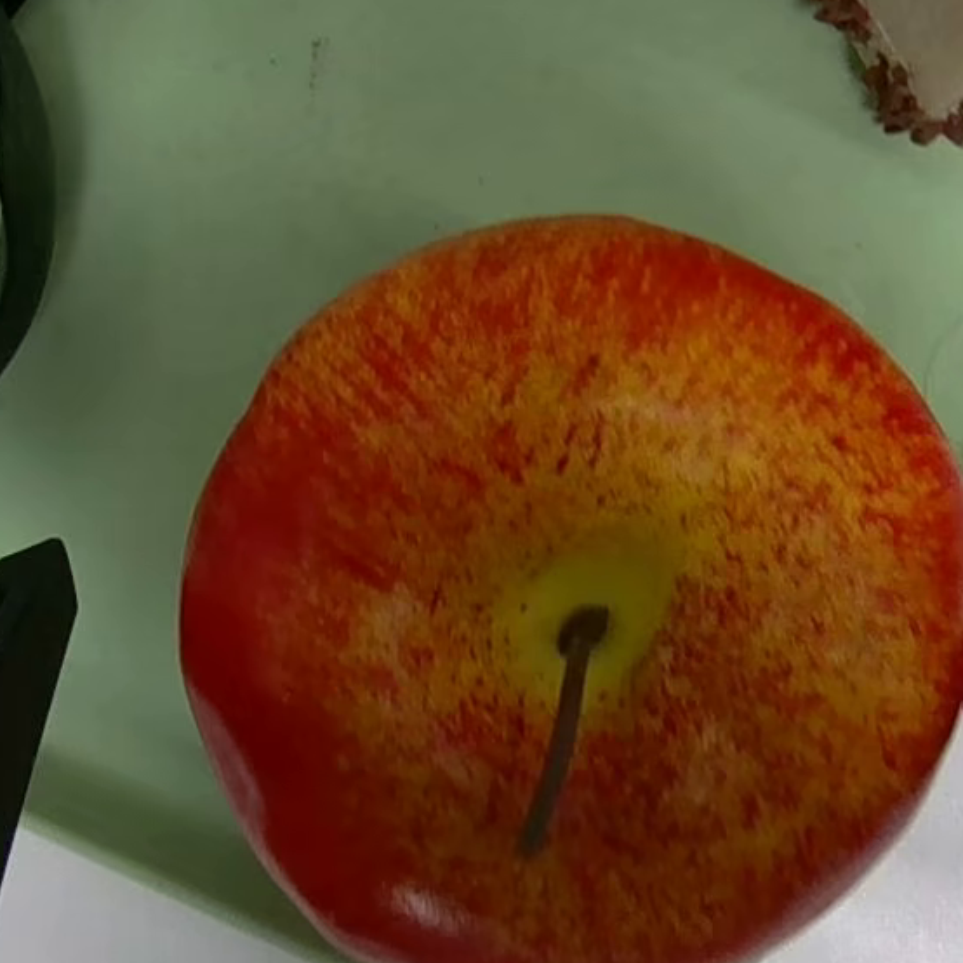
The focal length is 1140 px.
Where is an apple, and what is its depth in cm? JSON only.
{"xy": [581, 558], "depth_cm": 9.4}
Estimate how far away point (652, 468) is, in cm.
9.2
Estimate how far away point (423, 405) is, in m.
0.094
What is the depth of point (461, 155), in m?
0.150
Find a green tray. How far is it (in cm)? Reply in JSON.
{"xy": [296, 127], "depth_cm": 15.1}
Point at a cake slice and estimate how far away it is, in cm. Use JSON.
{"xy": [953, 46], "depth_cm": 13.0}
